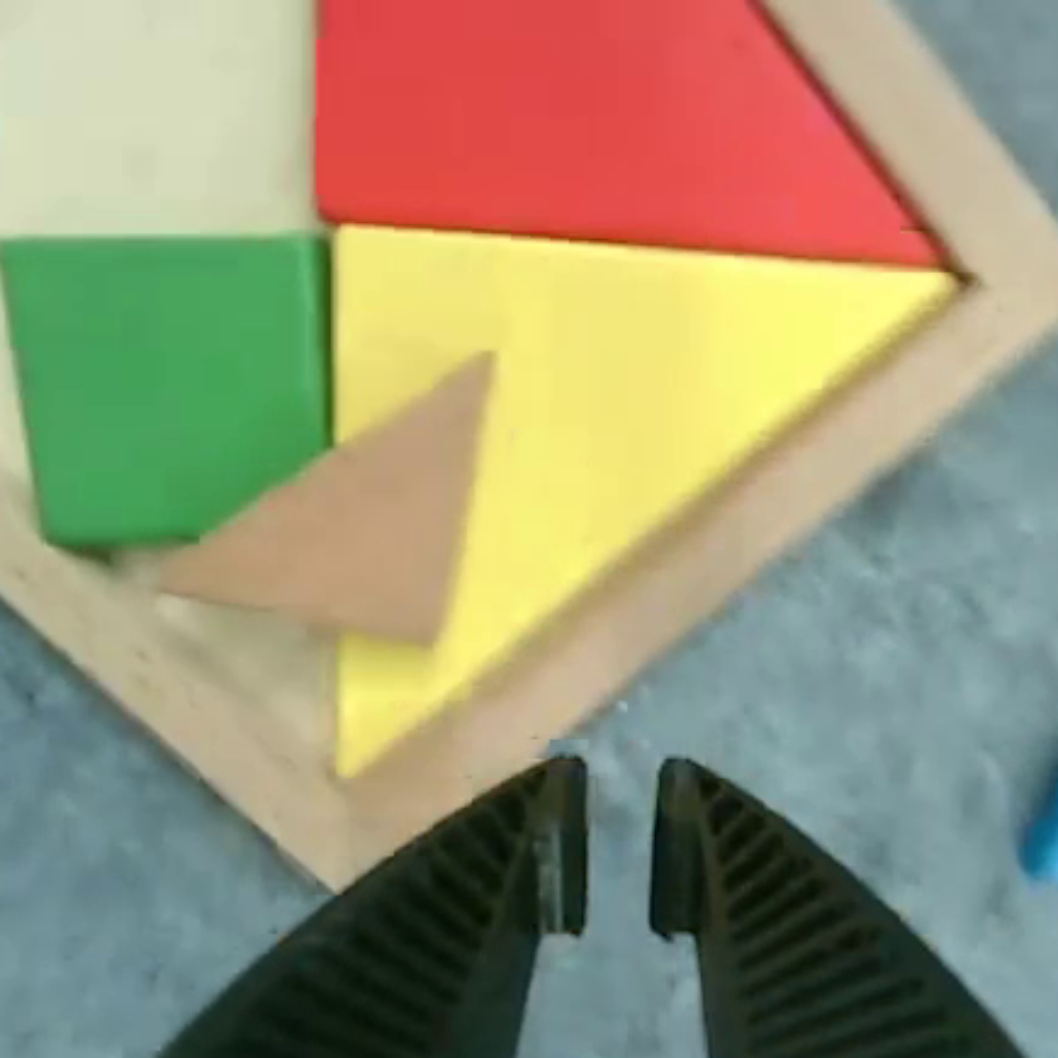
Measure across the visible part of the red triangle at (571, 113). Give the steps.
True size ≈ 5.7 cm
Edge pixels: (318, 95), (852, 135)
Size in the image = √((852 - 318)² + (135 - 95)²) = 535 px
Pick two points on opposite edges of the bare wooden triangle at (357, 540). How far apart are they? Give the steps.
True size ≈ 2.3 cm
Edge pixels: (312, 464), (418, 643)
Size in the image = √((418 - 312)² + (643 - 464)²) = 208 px
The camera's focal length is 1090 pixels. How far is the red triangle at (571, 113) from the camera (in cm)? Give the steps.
Depth = focal length · true size / size in the image = 1090 · 5.7 / 535 = 11.6 cm
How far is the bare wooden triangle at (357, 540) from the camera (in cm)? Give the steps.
Depth = focal length · true size / size in the image = 1090 · 2.3 / 208 = 12.1 cm
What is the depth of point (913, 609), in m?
0.14
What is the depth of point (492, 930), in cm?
9.5
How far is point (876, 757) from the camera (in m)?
0.15
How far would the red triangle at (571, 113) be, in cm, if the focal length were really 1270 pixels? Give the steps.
Depth = focal length · true size / size in the image = 1270 · 5.7 / 535 = 13.5 cm
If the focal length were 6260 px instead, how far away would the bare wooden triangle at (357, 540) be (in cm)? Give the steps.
Depth = focal length · true size / size in the image = 6260 · 2.3 / 208 = 69.2 cm
